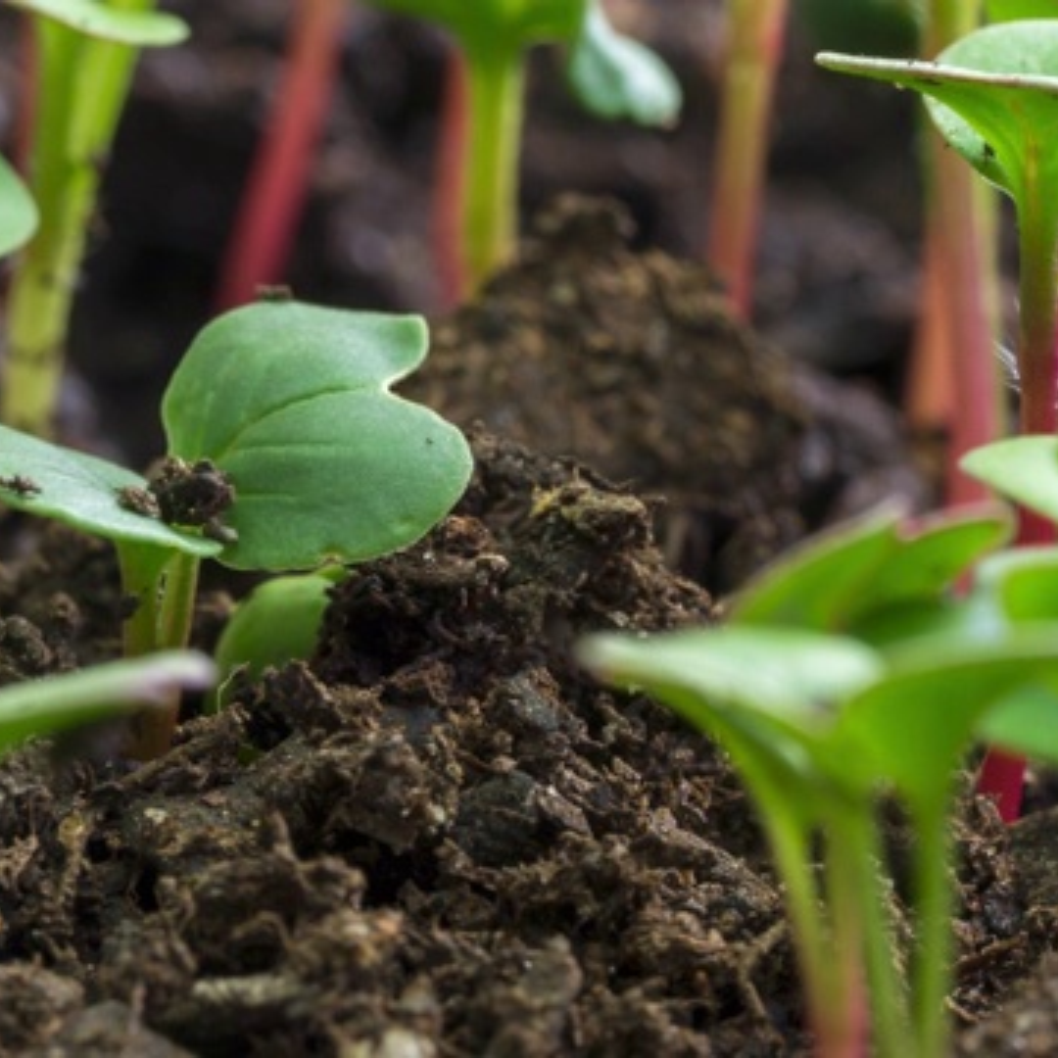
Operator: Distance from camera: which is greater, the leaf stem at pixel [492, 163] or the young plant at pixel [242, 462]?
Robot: leaf stem
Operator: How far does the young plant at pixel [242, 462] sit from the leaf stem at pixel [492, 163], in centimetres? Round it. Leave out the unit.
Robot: 8
